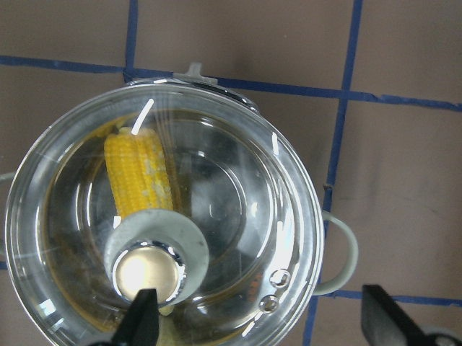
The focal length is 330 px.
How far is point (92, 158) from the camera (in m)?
0.278
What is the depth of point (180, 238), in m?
0.217
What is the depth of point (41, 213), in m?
0.264
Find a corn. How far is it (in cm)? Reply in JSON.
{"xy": [133, 156], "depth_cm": 28.3}
